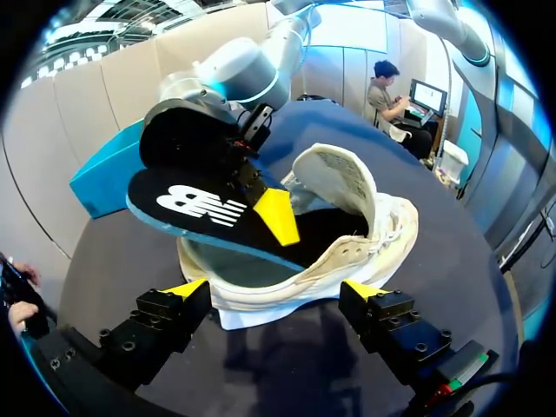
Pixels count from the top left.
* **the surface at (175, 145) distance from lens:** 129 mm
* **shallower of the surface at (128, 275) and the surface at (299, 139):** the surface at (128, 275)
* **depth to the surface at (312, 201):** 171 mm
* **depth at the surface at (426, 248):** 211 mm
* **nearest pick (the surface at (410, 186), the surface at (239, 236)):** the surface at (239, 236)
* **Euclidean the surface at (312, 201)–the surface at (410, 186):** 289 mm
